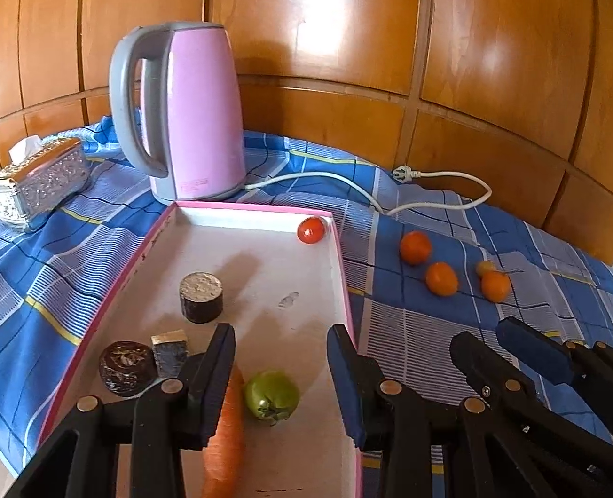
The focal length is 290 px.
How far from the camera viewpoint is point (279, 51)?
16.68 inches

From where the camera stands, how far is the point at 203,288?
215 millimetres

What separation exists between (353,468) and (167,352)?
131 mm

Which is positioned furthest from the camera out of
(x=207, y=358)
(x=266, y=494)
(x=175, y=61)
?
(x=175, y=61)

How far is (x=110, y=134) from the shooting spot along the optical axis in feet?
1.777

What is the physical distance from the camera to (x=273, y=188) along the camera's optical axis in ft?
1.374

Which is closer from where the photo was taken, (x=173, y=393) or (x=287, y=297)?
(x=173, y=393)

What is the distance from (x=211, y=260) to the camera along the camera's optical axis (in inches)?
11.02

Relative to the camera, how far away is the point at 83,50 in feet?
1.388

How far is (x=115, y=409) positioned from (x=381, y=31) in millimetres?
553

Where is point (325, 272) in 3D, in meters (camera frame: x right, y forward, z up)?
(0.019, 0.283, -0.023)

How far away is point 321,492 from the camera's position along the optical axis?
0.126 meters

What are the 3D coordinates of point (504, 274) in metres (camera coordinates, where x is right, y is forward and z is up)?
(0.244, 0.292, -0.030)

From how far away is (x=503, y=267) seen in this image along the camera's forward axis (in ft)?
1.160

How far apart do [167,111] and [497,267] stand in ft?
1.561

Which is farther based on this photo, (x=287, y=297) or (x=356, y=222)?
(x=356, y=222)

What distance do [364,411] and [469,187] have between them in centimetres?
55.3

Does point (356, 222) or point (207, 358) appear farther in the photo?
point (356, 222)

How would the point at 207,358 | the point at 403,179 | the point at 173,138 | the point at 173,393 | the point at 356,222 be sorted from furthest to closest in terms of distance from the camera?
the point at 403,179
the point at 356,222
the point at 173,138
the point at 207,358
the point at 173,393

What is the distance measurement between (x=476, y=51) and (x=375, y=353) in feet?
1.684

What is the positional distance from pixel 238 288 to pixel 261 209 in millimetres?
105

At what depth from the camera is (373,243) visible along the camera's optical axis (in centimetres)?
34.9

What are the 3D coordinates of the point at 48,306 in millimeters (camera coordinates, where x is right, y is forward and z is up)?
(-244, 189, -54)
